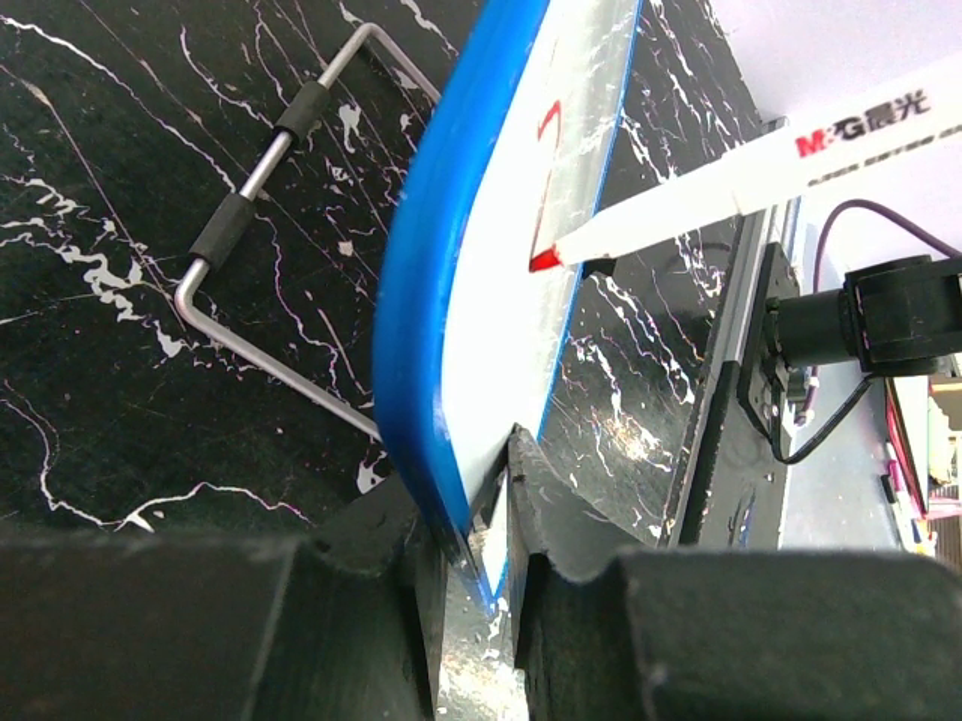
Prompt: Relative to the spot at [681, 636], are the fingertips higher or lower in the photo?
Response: higher

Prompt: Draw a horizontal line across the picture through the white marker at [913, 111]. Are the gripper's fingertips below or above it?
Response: below

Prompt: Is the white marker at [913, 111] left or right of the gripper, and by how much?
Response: right 0.058 m

